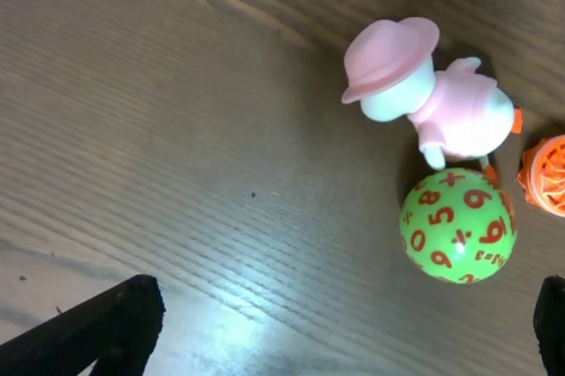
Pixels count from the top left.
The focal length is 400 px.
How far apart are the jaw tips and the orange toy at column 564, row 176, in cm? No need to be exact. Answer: 20 centimetres
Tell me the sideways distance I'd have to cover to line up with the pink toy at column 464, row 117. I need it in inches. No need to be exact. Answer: right: 3 inches
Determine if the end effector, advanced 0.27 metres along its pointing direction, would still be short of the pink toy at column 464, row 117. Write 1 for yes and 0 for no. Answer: 0
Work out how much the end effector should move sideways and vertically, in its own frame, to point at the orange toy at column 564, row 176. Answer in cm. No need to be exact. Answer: right: 14 centimetres; down: 5 centimetres
